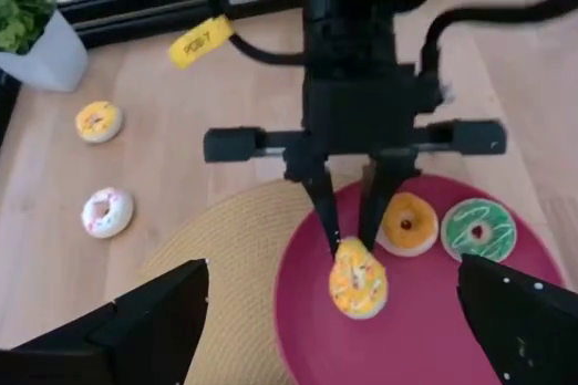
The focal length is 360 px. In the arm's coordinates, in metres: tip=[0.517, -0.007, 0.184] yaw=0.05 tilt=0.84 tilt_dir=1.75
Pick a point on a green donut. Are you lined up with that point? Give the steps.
Green donut: pixel (476, 228)
Spot straight below the gripper: (346, 338)
Error right in the picture ≈ 0.099 m
Error up in the picture ≈ 0.072 m
Picture right, in the arm's axes = (cos(yaw), sin(yaw)) = (cos(0.05), sin(0.05)) = (0.999, 0.050)
Picture up, in the arm's axes = (-sin(yaw), cos(yaw)) = (-0.050, 0.999)
Move = error right × picture right + error up × picture up = 0.099 × (0.999, 0.050) + 0.072 × (-0.050, 0.999) = (0.095, 0.077) m
Goal = tip + move = (0.517, -0.007) + (0.095, 0.077) = (0.612, 0.070) m
Length of the move = √(0.095² + 0.077²) = 0.122 m
Lined up (within 0.02 m)? 0.122 ≥ 0.02, so no
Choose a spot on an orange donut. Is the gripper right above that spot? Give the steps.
Orange donut: pixel (405, 222)
Spot straight below the gripper: (346, 338)
Error right in the picture ≈ 0.050 m
Error up in the picture ≈ 0.081 m
Picture right, in the arm's axes = (cos(yaw), sin(yaw)) = (cos(0.05), sin(0.05)) = (0.999, 0.050)
Picture up, in the arm's axes = (-sin(yaw), cos(yaw)) = (-0.050, 0.999)
Move = error right × picture right + error up × picture up = 0.050 × (0.999, 0.050) + 0.081 × (-0.050, 0.999) = (0.046, 0.083) m
Goal = tip + move = (0.517, -0.007) + (0.046, 0.083) = (0.563, 0.076) m
Length of the move = √(0.046² + 0.083²) = 0.095 m
Lined up (within 0.02 m)? 0.095 ≥ 0.02, so no
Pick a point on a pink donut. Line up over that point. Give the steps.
Pink donut: pixel (107, 212)
Spot straight below the gripper: (346, 338)
Error right in the picture ≈ -0.214 m
Error up in the picture ≈ 0.112 m
Picture right, in the arm's axes = (cos(yaw), sin(yaw)) = (cos(0.05), sin(0.05)) = (0.999, 0.050)
Picture up, in the arm's axes = (-sin(yaw), cos(yaw)) = (-0.050, 0.999)
Move = error right × picture right + error up × picture up = -0.214 × (0.999, 0.050) + 0.112 × (-0.050, 0.999) = (-0.219, 0.101) m
Goal = tip + move = (0.517, -0.007) + (-0.219, 0.101) = (0.298, 0.094) m
Length of the move = √((-0.219)² + 0.101²) = 0.241 m
Lined up already (within 0.02 m)? 0.241 ≥ 0.02, so no
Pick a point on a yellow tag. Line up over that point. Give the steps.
Yellow tag: pixel (200, 41)
Spot straight below the gripper: (346, 338)
Error right in the picture ≈ -0.071 m
Error up in the picture ≈ 0.146 m
Picture right, in the arm's axes = (cos(yaw), sin(yaw)) = (cos(0.05), sin(0.05)) = (0.999, 0.050)
Picture up, in the arm's axes = (-sin(yaw), cos(yaw)) = (-0.050, 0.999)
Move = error right × picture right + error up × picture up = -0.071 × (0.999, 0.050) + 0.146 × (-0.050, 0.999) = (-0.078, 0.142) m
Goal = tip + move = (0.517, -0.007) + (-0.078, 0.142) = (0.439, 0.135) m
Length of the move = √((-0.078)² + 0.142²) = 0.162 m
Lined up already (within 0.02 m)? 0.162 ≥ 0.02, so no
